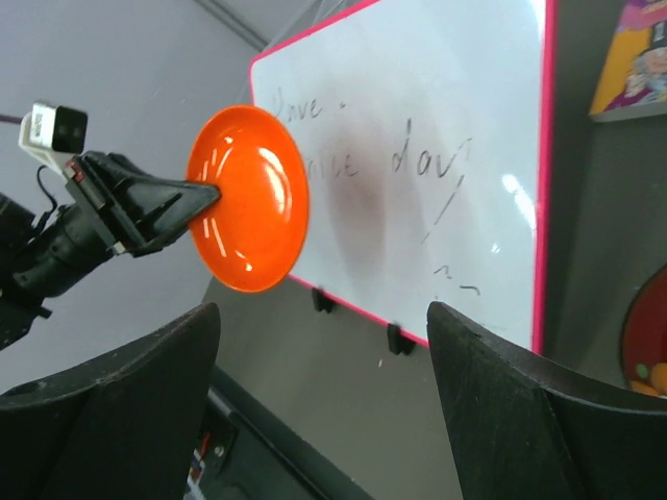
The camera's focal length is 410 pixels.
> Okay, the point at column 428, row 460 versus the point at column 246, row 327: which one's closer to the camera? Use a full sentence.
Looking at the point at column 428, row 460 and the point at column 246, row 327, what sits nearer the lens is the point at column 428, row 460.
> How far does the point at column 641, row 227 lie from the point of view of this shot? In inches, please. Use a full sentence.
The distance between the camera and the point at column 641, row 227 comes out to 12.0 inches.
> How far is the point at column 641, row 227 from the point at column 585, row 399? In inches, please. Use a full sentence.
The real-world distance between the point at column 641, row 227 and the point at column 585, row 399 is approximately 12.2 inches.
